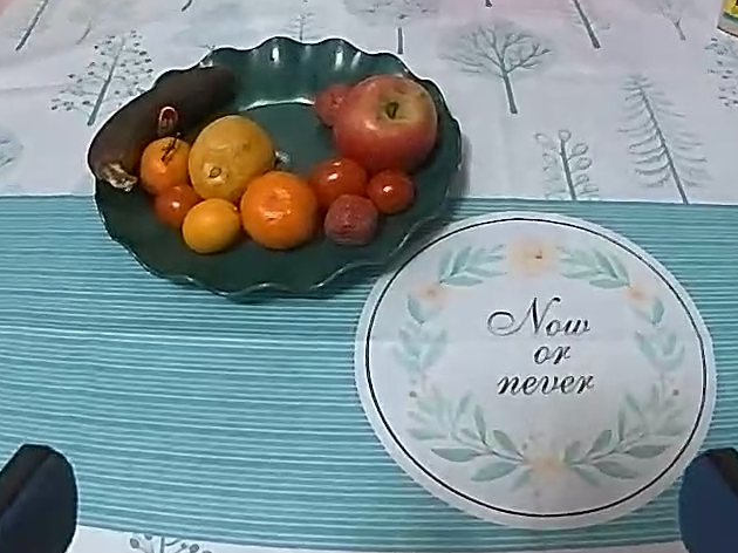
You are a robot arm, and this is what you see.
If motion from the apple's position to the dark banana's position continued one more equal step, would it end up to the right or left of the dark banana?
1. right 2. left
2
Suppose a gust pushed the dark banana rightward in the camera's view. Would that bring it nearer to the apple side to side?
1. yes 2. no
1
